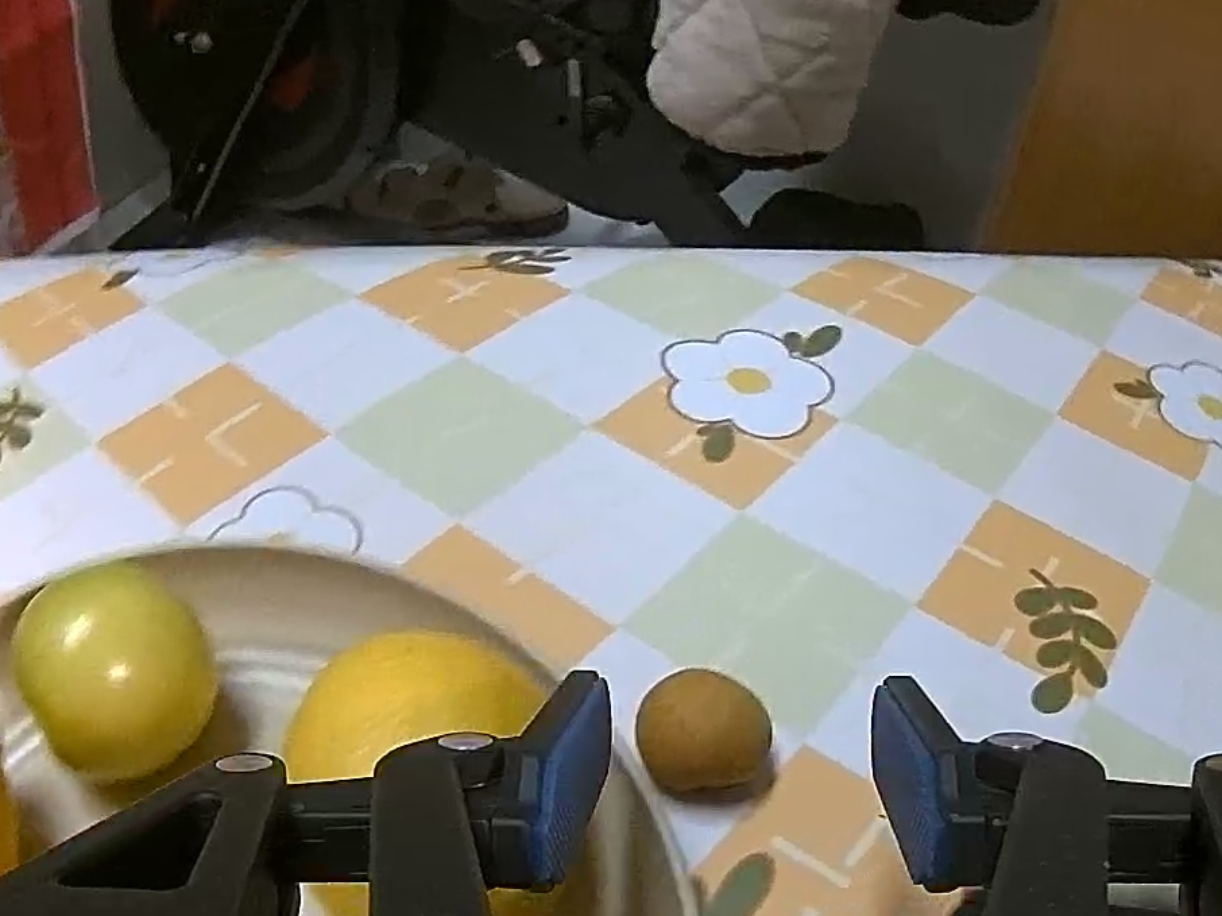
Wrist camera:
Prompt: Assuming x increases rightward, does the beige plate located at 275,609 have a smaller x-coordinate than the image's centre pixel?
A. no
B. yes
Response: B

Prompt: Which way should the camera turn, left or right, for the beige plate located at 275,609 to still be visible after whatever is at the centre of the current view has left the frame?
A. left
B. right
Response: A

